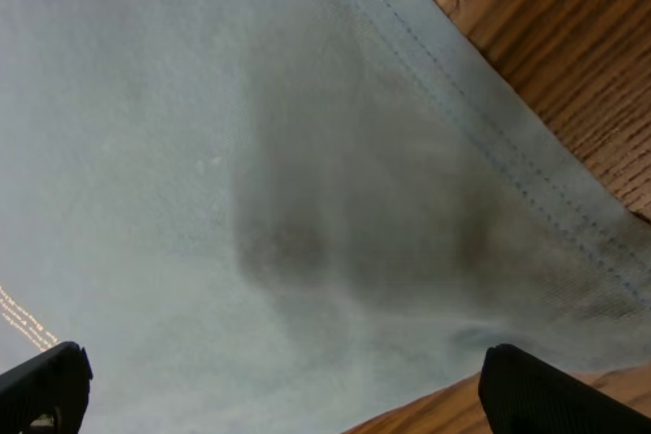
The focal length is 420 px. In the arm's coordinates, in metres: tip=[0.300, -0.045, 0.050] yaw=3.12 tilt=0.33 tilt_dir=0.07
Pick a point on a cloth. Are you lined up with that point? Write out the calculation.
Cloth: pixel (224, 179)
Where the gripper would land: (342, 240)
Gap right in the picture ≈ -0.044 m
Gap up in the picture ≈ 0.016 m
Picture right, in the arm's axes = (cos(yaw), sin(yaw)) = (cos(3.12), sin(3.12)) = (-1.000, 0.022)
Picture up, in the arm's axes = (-sin(yaw), cos(yaw)) = (-0.022, -1.000)
Move = gap right × picture right + gap up × picture up = -0.044 × (-1.000, 0.022) + 0.016 × (-0.022, -1.000) = (0.044, -0.017) m
Goal = tip + move = (0.300, -0.045) + (0.044, -0.017) = (0.344, -0.062) m
Distance to move = √(0.044² + (-0.017)²) = 0.047 m
Lined up (within 0.02 m)? 0.047 ≥ 0.02, so no
